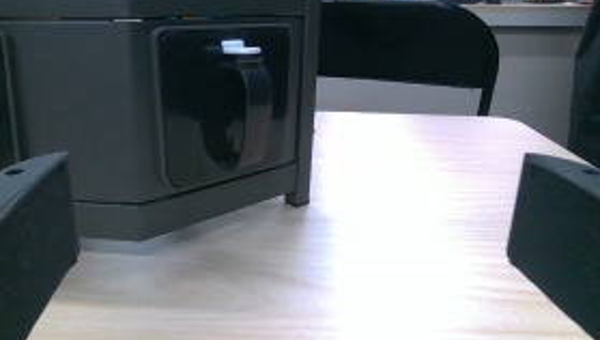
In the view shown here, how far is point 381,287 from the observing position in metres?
0.176

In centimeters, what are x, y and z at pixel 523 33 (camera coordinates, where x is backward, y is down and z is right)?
(-153.3, -43.4, 70.1)

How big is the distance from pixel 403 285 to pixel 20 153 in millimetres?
150

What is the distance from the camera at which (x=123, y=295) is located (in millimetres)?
161

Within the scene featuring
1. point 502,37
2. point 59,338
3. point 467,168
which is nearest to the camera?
point 59,338

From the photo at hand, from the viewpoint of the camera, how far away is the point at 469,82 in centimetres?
85.6

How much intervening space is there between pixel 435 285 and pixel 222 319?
80 millimetres

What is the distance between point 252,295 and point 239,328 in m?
0.018

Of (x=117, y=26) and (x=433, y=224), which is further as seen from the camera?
(x=433, y=224)

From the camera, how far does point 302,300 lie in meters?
0.166

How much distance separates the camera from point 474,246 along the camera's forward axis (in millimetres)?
212

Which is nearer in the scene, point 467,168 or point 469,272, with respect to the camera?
point 469,272

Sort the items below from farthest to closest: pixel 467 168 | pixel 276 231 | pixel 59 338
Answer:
pixel 467 168
pixel 276 231
pixel 59 338

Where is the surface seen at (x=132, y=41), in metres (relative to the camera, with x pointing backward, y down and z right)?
(-0.150, -0.043, -0.056)

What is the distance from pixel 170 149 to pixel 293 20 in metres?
0.079

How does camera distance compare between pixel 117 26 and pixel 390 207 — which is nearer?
pixel 117 26

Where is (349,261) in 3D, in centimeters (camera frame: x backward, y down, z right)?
(-19.3, 3.6, 1.9)

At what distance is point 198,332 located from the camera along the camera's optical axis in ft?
0.475

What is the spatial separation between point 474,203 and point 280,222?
10.8 centimetres

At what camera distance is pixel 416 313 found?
0.163 m

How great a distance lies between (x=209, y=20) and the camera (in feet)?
0.564

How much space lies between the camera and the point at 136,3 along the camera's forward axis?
14.8 cm

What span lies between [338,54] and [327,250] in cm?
85.9
